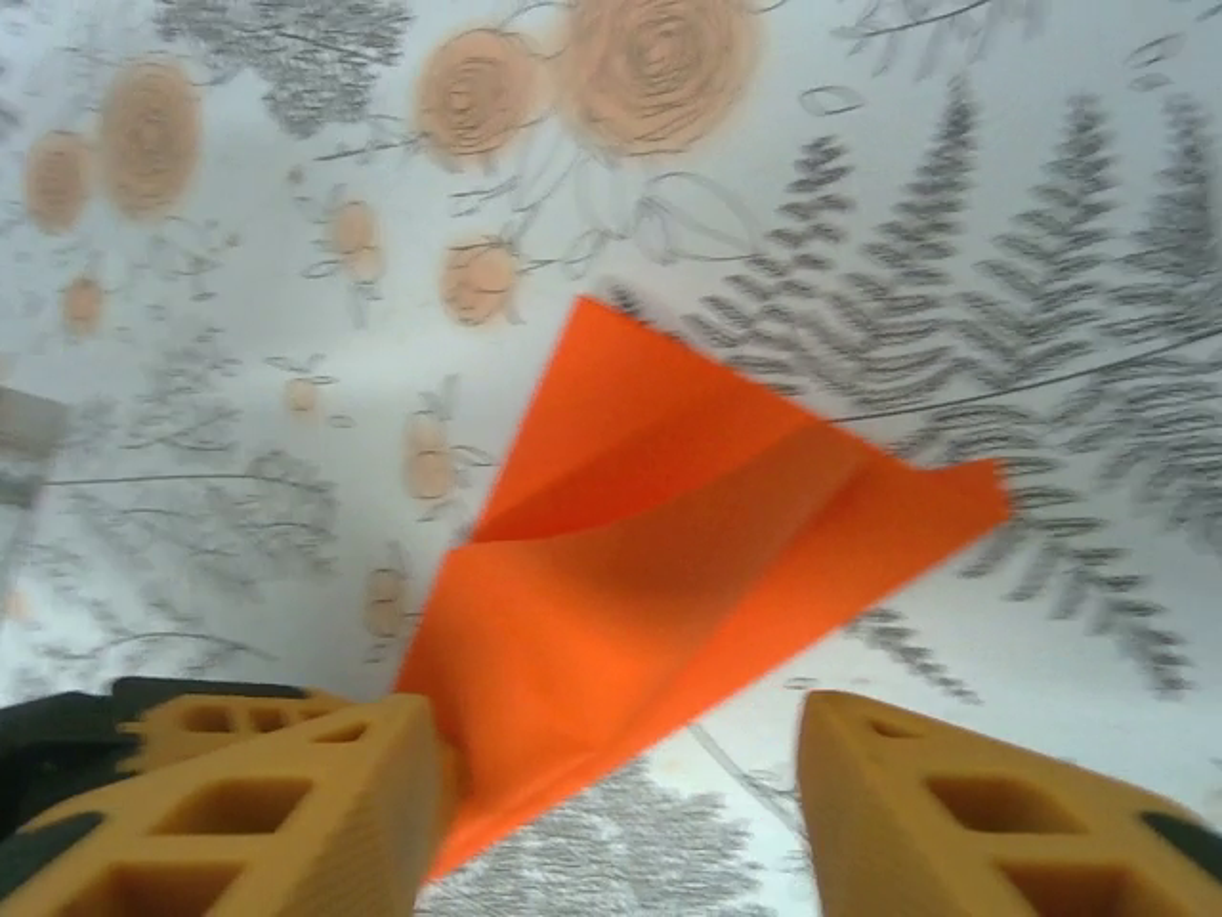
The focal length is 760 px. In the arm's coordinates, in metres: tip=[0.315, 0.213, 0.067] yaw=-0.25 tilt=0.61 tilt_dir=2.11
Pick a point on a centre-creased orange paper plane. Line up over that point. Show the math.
Centre-creased orange paper plane: at (680, 526)
Spot straight below the gripper: (735, 632)
Offset right in the image ≈ -0.010 m
Offset up in the image ≈ 0.019 m
Image right, in the arm's axes = (cos(yaw), sin(yaw)) = (cos(-0.25), sin(-0.25)) = (0.969, -0.247)
Image up, in the arm's axes = (-sin(yaw), cos(yaw)) = (0.247, 0.969)
Move = offset right × image right + offset up × image up = -0.010 × (0.969, -0.247) + 0.019 × (0.247, 0.969) = (-0.005, 0.021) m
Goal = tip + move = (0.315, 0.213) + (-0.005, 0.021) = (0.310, 0.234) m
Distance to move = √((-0.005)² + 0.021²) = 0.022 m
Lined up before the move (within 0.02 m)? 0.022 ≥ 0.02, so no
